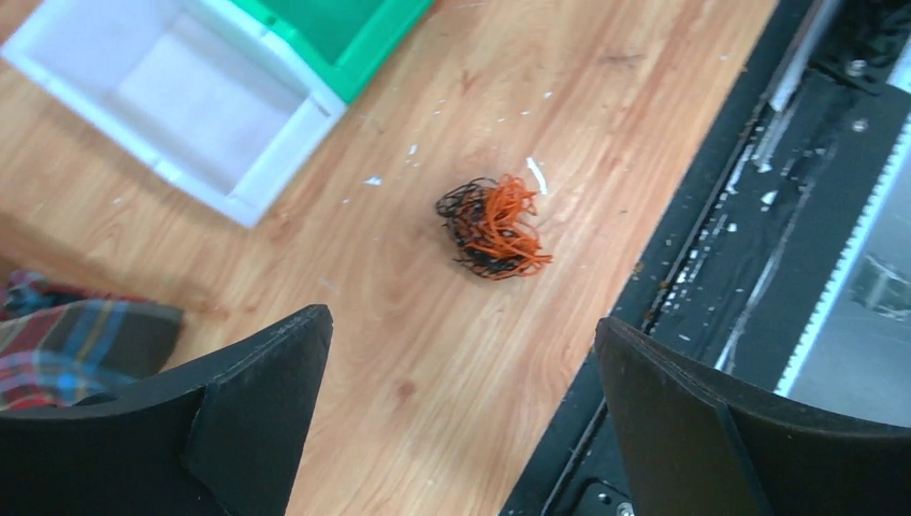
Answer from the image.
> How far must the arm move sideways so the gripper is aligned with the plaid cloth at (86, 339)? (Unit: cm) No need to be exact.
22 cm to the left
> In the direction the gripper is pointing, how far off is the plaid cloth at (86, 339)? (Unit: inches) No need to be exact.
2 in
